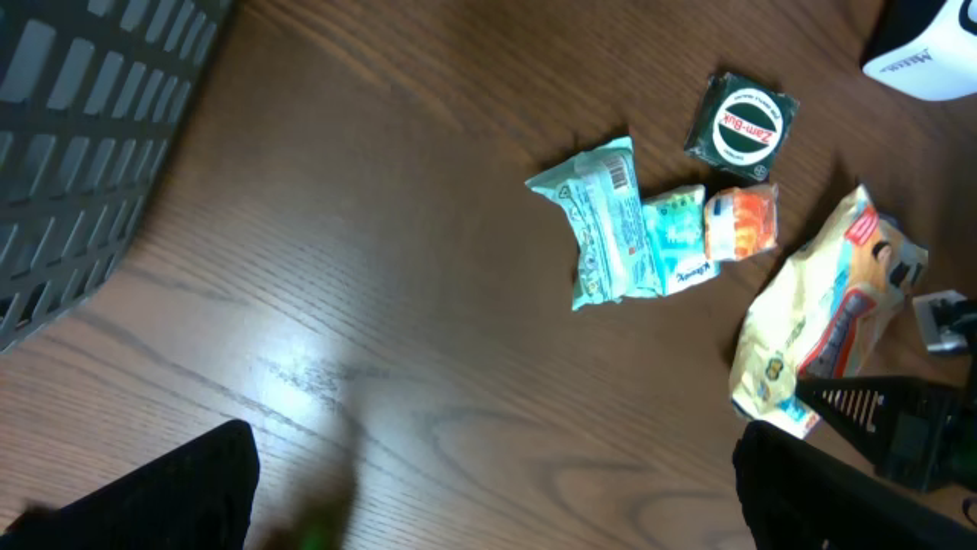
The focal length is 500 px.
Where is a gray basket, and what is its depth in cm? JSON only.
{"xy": [103, 58], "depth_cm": 20.0}
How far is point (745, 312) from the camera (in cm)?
42.8
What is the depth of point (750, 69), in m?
0.386
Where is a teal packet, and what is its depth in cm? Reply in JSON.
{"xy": [591, 184], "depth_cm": 34.8}
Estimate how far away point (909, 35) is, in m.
0.358
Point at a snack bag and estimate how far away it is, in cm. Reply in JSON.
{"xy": [843, 284], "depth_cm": 39.5}
